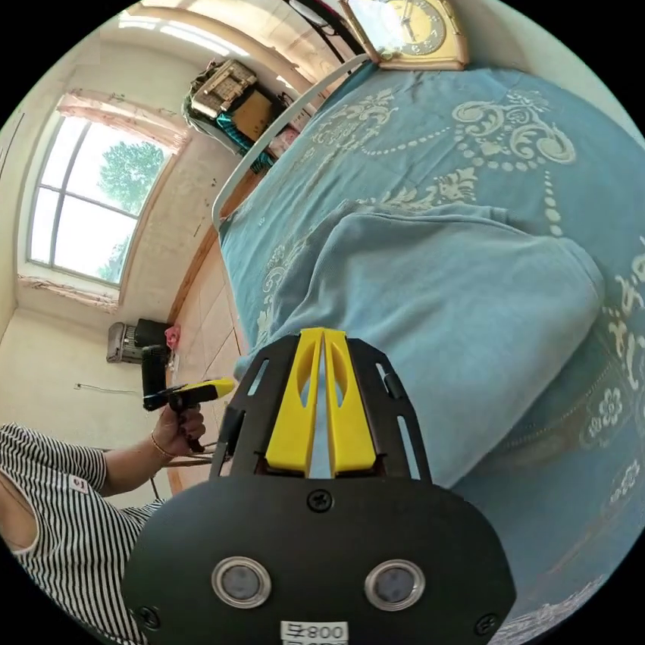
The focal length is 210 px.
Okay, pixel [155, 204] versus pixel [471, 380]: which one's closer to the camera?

pixel [471, 380]

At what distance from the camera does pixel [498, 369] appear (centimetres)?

19.6

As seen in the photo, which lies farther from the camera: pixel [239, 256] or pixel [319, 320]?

pixel [239, 256]

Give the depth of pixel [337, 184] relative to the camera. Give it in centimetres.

48.8

